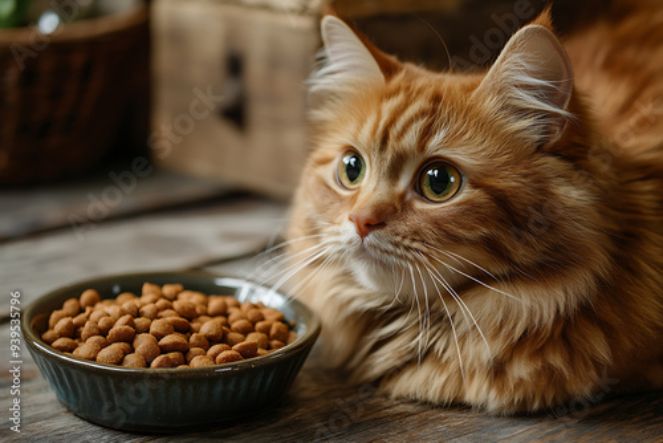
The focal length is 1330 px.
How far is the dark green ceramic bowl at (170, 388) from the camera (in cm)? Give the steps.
Edge pixels: (20, 328), (320, 328)
Actual span ≈ 13.8 cm
Span in the image = 320 − 20 = 300 px
Distance from the camera = focal length × actual span ÷ span in the image = 1330 × 13.8 ÷ 300 = 61.2 cm
